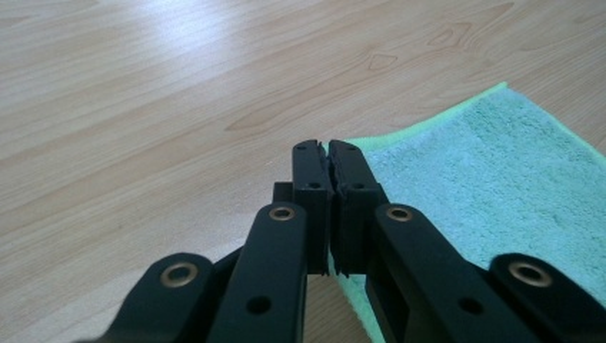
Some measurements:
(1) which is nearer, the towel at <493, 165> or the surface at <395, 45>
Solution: The towel at <493, 165>
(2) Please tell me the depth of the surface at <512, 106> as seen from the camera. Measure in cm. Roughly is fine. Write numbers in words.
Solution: Twenty-four centimetres
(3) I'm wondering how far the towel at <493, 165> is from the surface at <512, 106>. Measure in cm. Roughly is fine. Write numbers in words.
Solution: Seven centimetres
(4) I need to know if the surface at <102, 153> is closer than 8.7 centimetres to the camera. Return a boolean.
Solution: False
